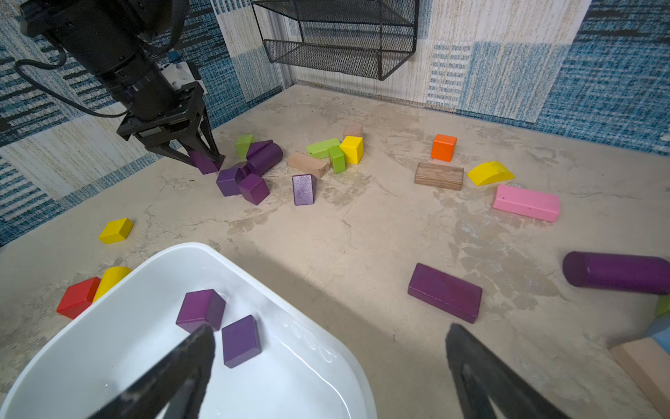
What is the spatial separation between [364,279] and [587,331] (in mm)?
188

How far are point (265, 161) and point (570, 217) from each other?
0.414 m

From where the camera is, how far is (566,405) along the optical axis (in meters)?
0.168

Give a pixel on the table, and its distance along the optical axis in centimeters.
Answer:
[362,233], 29.5 centimeters

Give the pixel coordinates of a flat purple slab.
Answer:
(445, 291)

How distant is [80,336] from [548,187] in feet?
1.688

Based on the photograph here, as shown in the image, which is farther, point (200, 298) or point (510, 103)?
point (510, 103)

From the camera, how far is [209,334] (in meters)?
0.092

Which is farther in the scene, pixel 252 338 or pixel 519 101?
pixel 519 101

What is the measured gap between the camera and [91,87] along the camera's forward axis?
0.446 m

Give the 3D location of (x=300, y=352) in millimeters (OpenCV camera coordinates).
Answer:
(-27, 121, 211)

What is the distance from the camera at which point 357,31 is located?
526mm

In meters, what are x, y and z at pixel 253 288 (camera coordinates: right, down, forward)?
(-0.064, 0.063, 0.196)

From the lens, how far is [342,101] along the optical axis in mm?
560

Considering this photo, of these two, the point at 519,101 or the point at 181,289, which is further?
the point at 519,101

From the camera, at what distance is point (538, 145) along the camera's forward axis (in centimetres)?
35.4

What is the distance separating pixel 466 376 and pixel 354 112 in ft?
1.636

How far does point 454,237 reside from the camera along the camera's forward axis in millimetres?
272

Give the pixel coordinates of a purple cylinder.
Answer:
[616, 277]

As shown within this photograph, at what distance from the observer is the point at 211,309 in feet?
0.751
